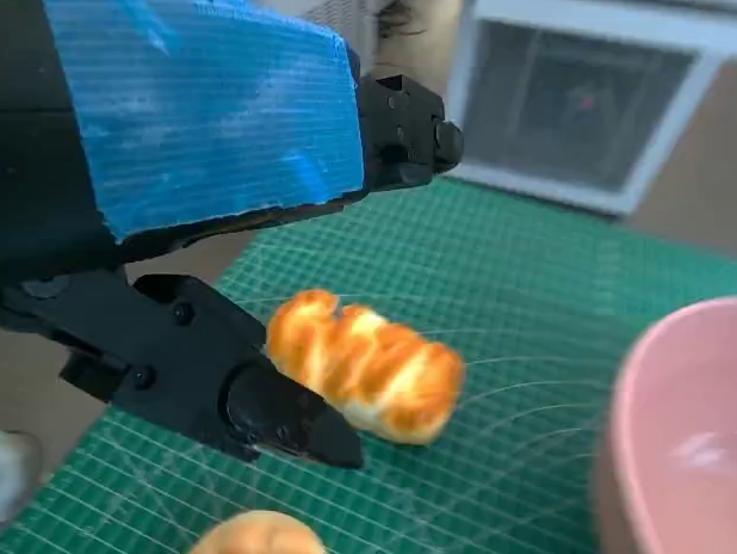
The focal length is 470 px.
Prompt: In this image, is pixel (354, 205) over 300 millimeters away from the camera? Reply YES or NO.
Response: YES

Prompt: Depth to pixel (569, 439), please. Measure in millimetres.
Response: 260 millimeters

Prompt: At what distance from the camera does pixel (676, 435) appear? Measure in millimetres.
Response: 239 millimeters

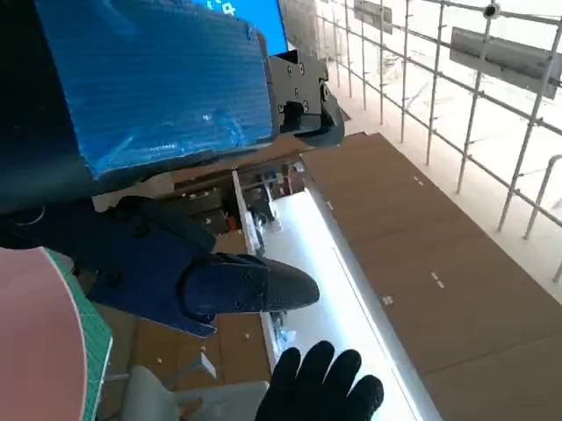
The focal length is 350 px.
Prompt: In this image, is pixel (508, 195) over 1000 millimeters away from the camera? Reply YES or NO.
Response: YES

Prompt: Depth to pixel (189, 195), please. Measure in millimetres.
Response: 3503 millimeters

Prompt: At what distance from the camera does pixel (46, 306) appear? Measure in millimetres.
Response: 299 millimeters

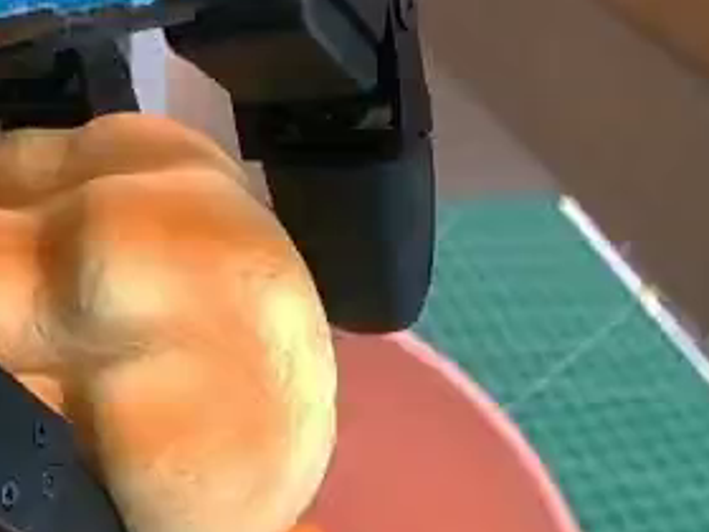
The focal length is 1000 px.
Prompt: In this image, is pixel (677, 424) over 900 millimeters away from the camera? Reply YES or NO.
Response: NO

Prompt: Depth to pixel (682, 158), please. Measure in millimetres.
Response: 2040 millimeters

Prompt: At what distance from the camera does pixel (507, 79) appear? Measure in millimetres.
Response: 2242 millimeters

